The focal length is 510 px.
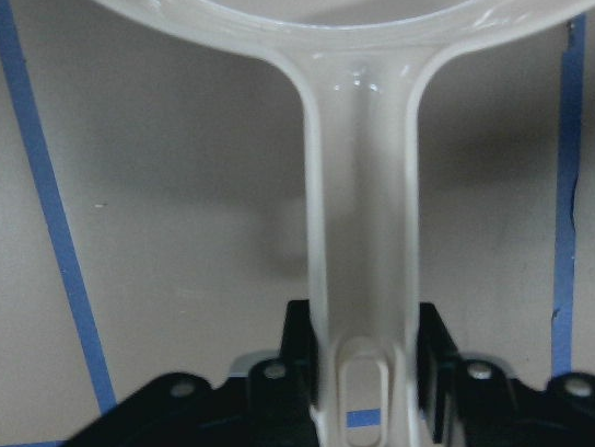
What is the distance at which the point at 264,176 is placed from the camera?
0.772 ft

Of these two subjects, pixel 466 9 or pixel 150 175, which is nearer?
pixel 466 9

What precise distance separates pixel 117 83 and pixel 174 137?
0.033 meters

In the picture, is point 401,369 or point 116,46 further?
point 116,46

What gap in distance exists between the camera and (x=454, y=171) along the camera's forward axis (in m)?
0.232

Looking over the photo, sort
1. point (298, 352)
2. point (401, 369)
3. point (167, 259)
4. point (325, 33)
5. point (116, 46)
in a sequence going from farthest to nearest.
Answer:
1. point (167, 259)
2. point (116, 46)
3. point (325, 33)
4. point (401, 369)
5. point (298, 352)

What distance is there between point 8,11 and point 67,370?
0.557ft

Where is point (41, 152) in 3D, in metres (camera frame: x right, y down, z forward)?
(-0.117, -0.032, 0.236)

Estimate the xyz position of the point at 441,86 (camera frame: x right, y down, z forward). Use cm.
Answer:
(6.4, -6.1, 22.3)

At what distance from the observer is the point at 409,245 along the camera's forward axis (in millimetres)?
147

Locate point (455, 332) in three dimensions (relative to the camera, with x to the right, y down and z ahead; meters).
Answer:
(0.079, 0.055, 0.250)

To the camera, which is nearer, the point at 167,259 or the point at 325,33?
the point at 325,33

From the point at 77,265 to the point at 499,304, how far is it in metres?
0.206

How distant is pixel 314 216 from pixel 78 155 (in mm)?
139

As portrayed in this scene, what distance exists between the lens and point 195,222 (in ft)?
0.793

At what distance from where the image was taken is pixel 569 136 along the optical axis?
22.6cm

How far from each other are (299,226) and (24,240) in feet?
0.427

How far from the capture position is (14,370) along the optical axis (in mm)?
262

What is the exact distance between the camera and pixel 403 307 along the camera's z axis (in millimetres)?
145

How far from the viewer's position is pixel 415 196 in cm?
14.8

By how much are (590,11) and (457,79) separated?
0.063 m

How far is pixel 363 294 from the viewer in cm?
15.2

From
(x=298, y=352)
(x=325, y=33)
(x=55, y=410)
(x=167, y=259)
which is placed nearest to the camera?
(x=298, y=352)
